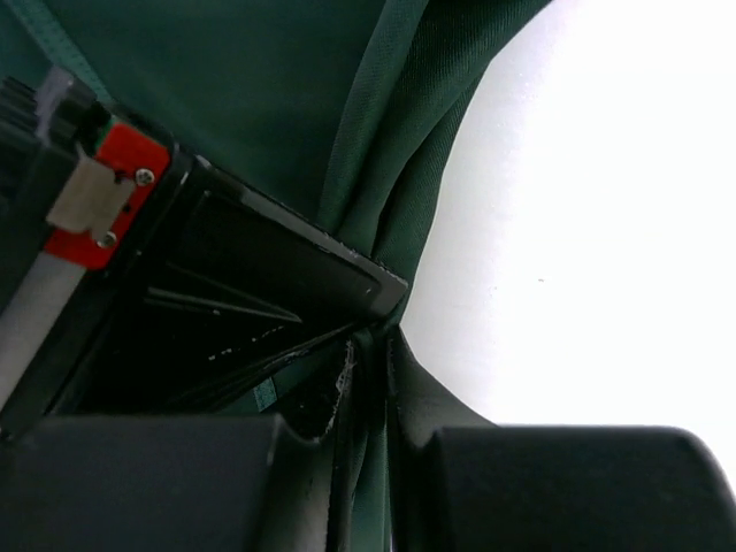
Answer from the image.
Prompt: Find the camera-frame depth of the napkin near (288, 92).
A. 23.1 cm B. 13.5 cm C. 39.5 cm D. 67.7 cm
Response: B.

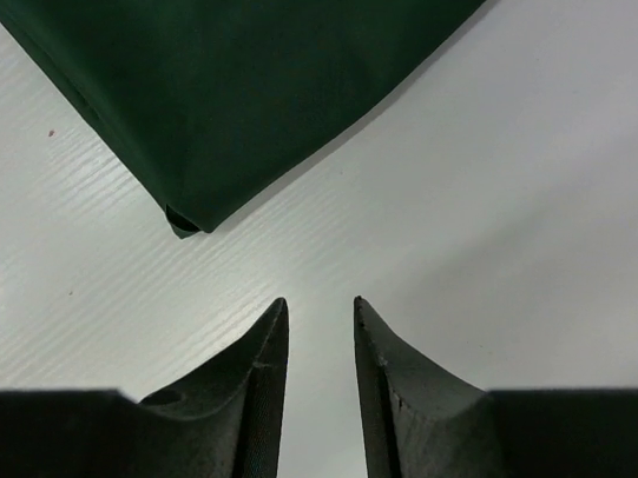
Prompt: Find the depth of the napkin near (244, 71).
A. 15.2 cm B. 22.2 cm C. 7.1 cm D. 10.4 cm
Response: B.

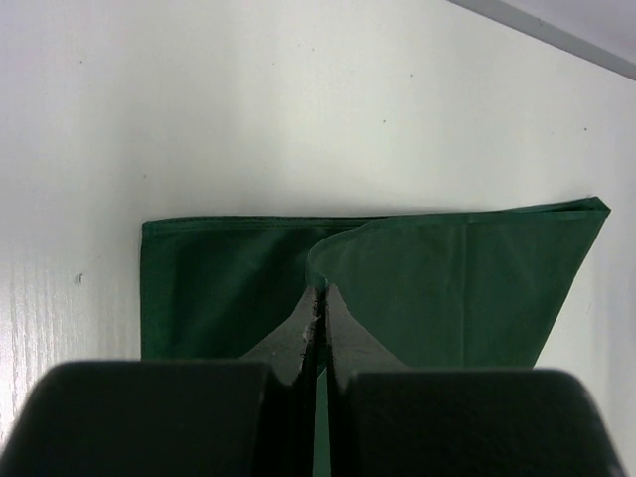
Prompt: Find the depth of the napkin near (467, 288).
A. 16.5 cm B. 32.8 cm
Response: B.

